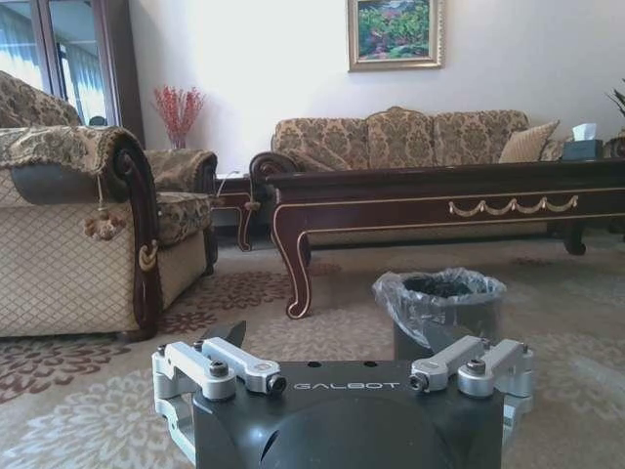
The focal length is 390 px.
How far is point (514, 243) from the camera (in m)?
2.485
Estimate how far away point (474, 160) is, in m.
3.021
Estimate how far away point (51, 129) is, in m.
1.000
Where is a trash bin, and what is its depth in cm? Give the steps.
Pixel: (437, 308)
Edges: (391, 316), (500, 309)
Size in the image = sqrt((500 - 391)^2 + (316 - 309)^2) = 109 px
True size: about 20.2 cm
Distance = focal length * true size / size in the image = 390 * 20.2 / 109 = 72.3 cm
